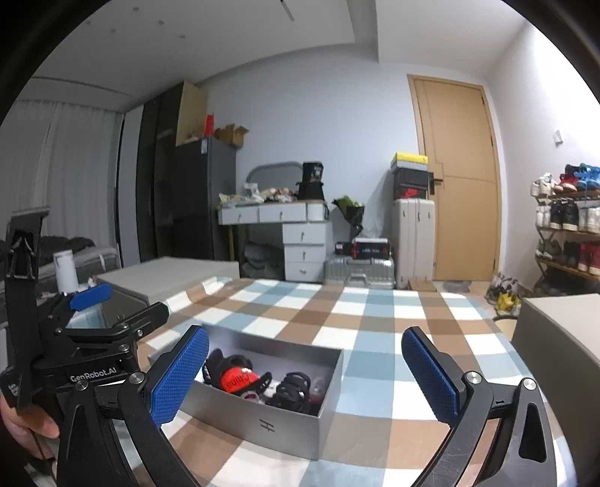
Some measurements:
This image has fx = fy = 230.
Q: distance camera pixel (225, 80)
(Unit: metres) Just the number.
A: 2.12
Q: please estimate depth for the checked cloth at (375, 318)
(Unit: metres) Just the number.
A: 0.42
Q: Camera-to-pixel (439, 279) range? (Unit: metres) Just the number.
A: 2.00
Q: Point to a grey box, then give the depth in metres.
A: (285, 422), 0.14 metres
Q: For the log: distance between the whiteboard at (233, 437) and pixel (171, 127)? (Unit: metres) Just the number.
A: Not found.
